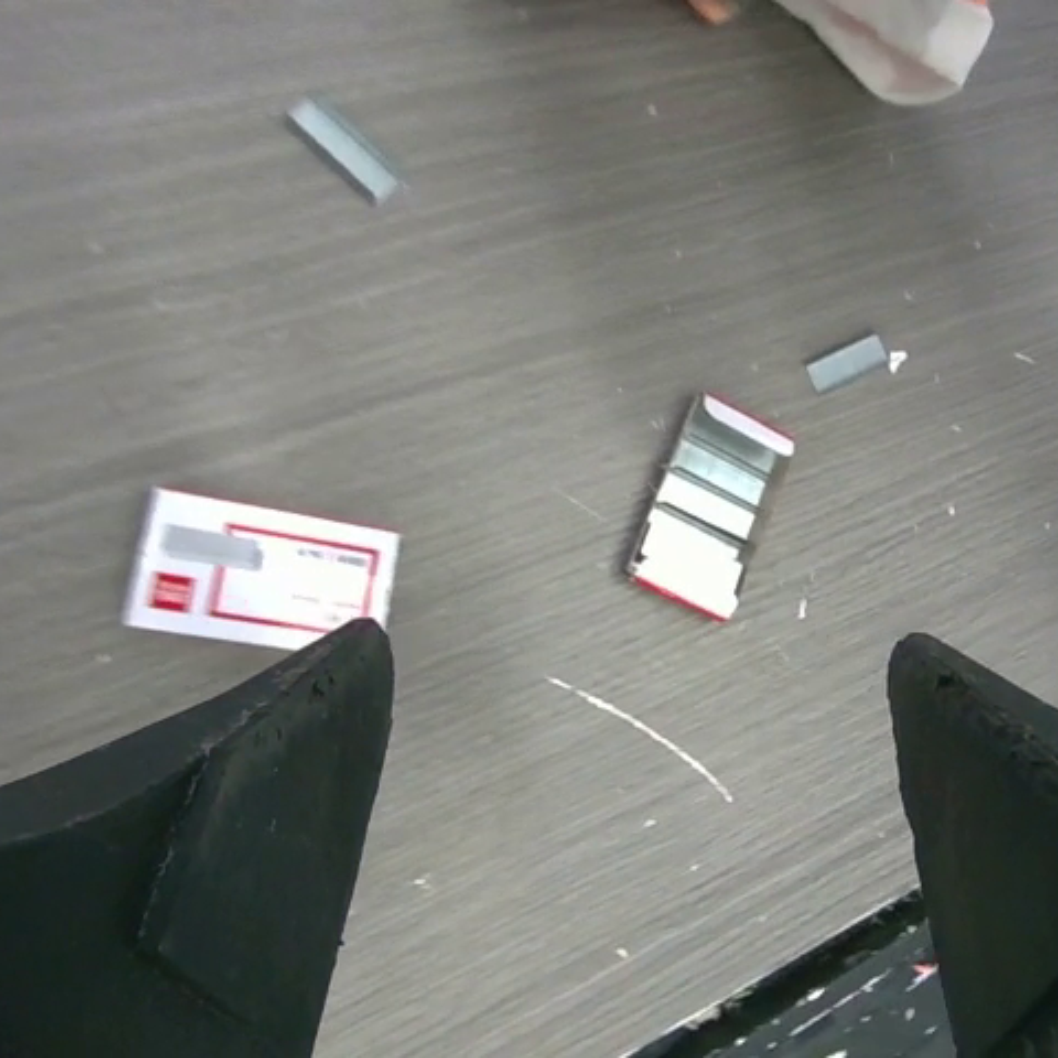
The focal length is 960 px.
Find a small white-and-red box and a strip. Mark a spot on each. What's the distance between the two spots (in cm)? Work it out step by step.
Small white-and-red box: at (250, 574), depth: about 26.8 cm
Strip: at (316, 120), depth: about 29.2 cm
Offset across the image: about 13.9 cm
Depth offset = 29.2 - 26.8 = 2.4 cm
Distance = sqrt(offset across the image^2 + depth offset^2) = sqrt(13.9^2 + 2.4^2) = 14.1 cm
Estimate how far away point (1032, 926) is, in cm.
9.2
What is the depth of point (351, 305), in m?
0.294
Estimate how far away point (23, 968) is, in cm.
6.2
